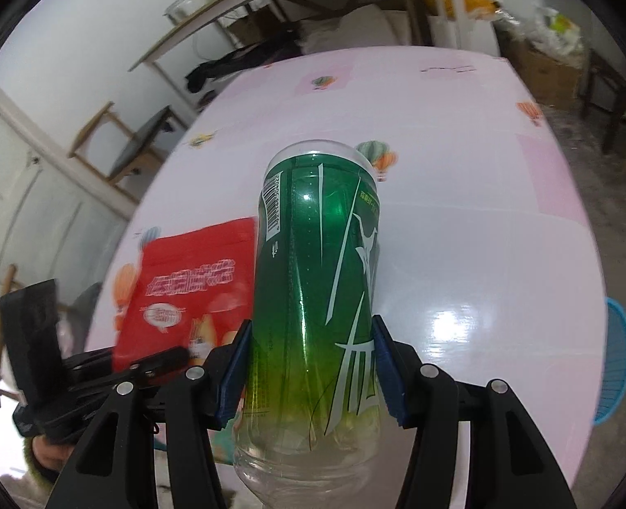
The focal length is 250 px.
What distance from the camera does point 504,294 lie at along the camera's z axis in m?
0.124

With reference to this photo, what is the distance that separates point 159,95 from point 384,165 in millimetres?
1639

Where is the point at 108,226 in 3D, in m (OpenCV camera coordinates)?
(-1.350, -0.196, 1.262)

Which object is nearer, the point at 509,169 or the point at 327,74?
the point at 509,169

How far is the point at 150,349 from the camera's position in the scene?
0.488 feet

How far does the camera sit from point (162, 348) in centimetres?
15.2

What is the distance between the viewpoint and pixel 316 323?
9.3 centimetres

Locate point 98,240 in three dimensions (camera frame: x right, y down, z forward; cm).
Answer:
(-139.9, -10.4, 120.2)

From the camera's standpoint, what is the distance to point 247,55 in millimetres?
742

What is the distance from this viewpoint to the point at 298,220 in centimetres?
10.7

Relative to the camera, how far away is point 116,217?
4.262 ft

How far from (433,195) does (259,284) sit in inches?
5.67

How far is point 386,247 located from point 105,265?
1820mm

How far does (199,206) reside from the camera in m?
0.277

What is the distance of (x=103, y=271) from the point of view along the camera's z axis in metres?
1.265

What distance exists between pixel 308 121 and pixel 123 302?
0.332 metres

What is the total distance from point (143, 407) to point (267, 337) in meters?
0.056

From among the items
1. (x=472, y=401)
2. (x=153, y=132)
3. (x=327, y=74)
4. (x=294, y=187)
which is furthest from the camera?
(x=153, y=132)

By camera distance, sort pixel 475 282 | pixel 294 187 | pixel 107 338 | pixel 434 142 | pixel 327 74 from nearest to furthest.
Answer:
pixel 294 187
pixel 475 282
pixel 434 142
pixel 107 338
pixel 327 74

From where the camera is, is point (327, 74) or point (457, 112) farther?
point (327, 74)

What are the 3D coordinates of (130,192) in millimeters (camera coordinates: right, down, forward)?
(-1039, -361, 1132)

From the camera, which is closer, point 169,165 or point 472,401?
point 472,401
